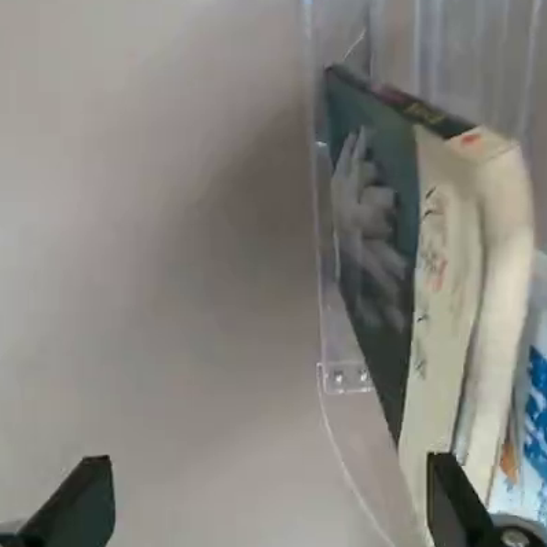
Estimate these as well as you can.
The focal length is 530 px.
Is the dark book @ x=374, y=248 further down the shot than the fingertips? No
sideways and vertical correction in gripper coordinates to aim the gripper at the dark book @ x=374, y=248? 4.4 cm right, 5.2 cm up
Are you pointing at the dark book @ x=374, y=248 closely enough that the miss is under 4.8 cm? No
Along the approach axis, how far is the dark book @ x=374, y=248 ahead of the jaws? 12.0 cm
